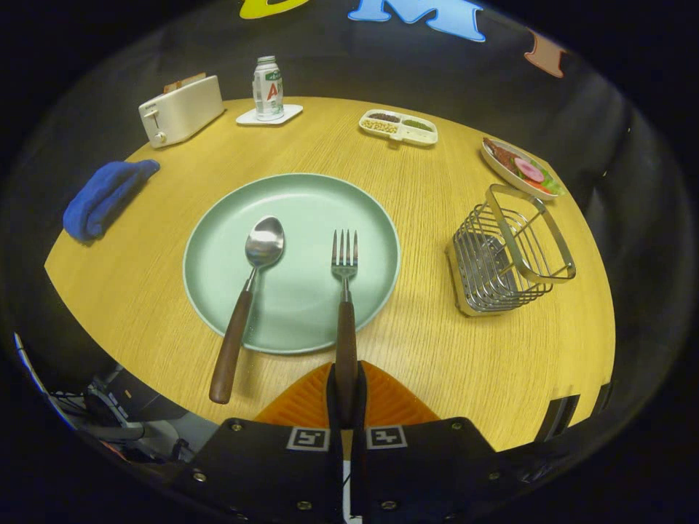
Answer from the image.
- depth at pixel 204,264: 20.7 centimetres
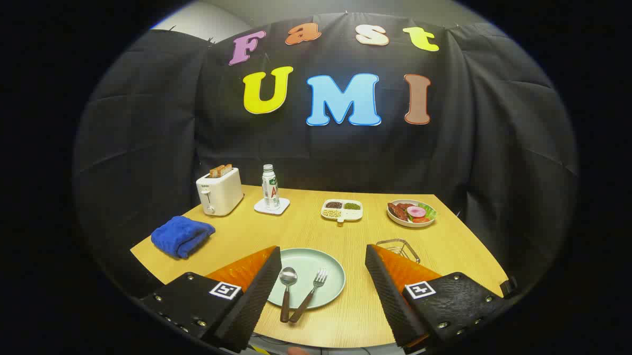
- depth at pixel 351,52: 65.1 centimetres
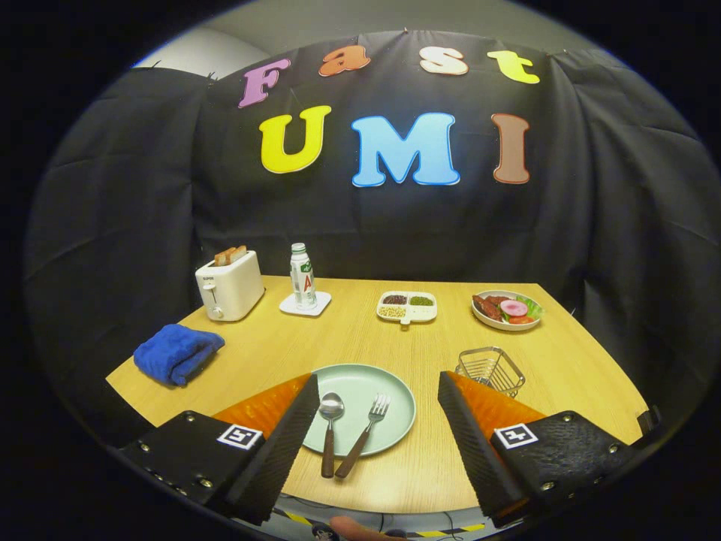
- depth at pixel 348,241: 84.6 centimetres
